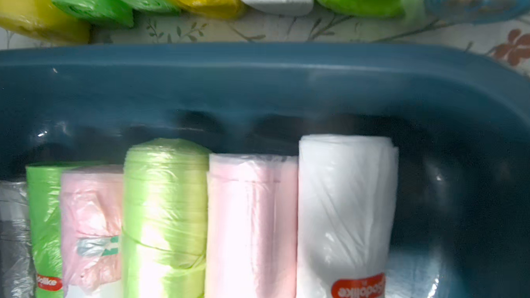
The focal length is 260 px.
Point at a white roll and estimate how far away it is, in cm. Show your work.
Location: (348, 165)
Opposite edges: (297, 272), (384, 275)
Apparent size = sqrt((384 - 297)^2 + (275 - 272)^2) = 87 px
True size ≈ 3.9 cm
Depth = focal length * true size / apparent size = 260 * 3.9 / 87 = 11.7 cm
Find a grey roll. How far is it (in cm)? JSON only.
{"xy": [12, 241], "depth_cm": 18.5}
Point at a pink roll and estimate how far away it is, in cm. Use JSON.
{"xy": [252, 232], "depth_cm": 12.2}
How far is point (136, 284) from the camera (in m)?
0.14
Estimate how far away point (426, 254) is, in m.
0.14
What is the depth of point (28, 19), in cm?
16.7
